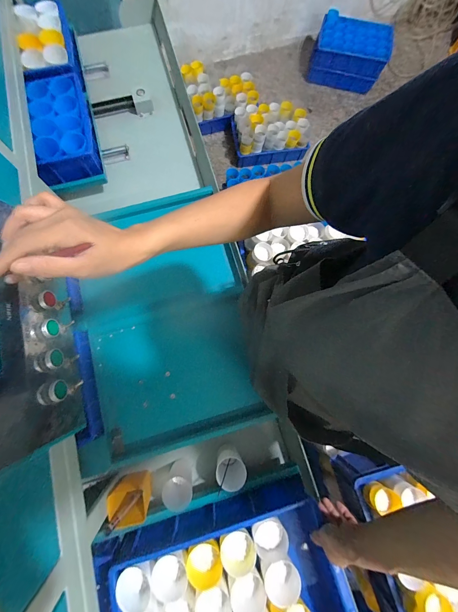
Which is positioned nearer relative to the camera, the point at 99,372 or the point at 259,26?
the point at 99,372

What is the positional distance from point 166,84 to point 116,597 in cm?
128.2

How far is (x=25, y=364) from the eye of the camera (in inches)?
13.41

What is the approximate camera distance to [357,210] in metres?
0.232

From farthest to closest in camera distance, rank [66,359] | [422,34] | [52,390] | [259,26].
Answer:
[422,34] > [259,26] > [66,359] > [52,390]

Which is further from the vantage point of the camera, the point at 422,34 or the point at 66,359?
the point at 422,34

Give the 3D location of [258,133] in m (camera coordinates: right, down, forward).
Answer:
(0.134, -0.848, 1.193)

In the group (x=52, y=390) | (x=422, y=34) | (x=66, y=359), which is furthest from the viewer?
(x=422, y=34)

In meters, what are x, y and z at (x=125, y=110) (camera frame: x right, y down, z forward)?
(-0.341, -0.640, 0.752)

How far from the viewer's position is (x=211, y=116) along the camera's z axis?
1240mm

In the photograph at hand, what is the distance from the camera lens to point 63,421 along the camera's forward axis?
369 mm

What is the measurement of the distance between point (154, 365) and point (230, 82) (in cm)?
142.7

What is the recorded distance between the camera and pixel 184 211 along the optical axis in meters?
0.317

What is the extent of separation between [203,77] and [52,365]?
1.478 meters

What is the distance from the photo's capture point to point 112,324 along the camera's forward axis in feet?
2.113

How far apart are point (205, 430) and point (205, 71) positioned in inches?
62.18

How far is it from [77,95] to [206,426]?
0.901 m

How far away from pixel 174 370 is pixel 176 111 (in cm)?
83.0

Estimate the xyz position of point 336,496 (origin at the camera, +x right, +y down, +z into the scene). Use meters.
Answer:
(0.348, 0.623, 0.987)

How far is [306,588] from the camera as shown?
60.8 cm

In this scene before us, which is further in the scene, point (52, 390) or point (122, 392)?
point (122, 392)

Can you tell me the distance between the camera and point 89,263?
24.7 centimetres

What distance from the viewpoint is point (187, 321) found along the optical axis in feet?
2.196
